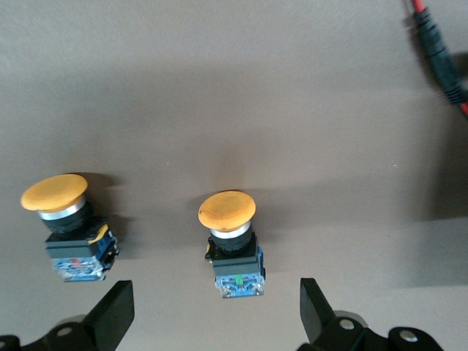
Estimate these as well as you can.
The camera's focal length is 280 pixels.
<question>If a vertical line is drawn on the image halfway between the yellow-capped button at <229, 208> and the black connector, is the yellow-capped button at <229, 208> to its left or right?</question>
<answer>left</answer>
<question>Which half of the picture (right or left) would you mask so that the black connector disappears?</question>
<answer>right</answer>
<question>Viewing this photo on a small screen that starts at the top and scrolls down, which of the black connector or the yellow-capped button at <229, 208> comes into view first?</question>
<answer>the black connector</answer>
